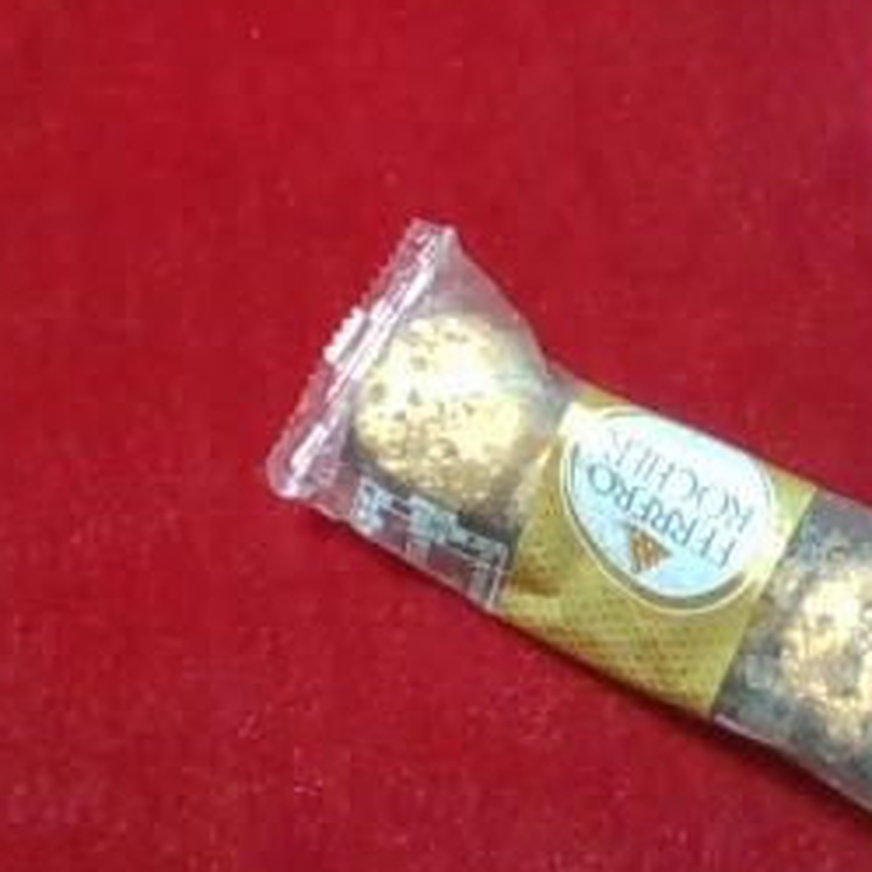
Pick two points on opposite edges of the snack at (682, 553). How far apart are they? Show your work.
Physical size ~ 4.4 cm
Edge pixels: (612, 673), (742, 453)
Size in the image = sqrt((742 - 612)**2 + (673 - 453)**2) = 256 px
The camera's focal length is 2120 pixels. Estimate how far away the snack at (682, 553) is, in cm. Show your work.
Distance = focal length * physical size / size in the image = 2120 * 4.4 / 256 = 36.4 cm
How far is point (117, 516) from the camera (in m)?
0.390
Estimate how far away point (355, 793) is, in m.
0.361
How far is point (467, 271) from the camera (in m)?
0.386
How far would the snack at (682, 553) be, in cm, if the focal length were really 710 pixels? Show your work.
Distance = focal length * physical size / size in the image = 710 * 4.4 / 256 = 12.2 cm
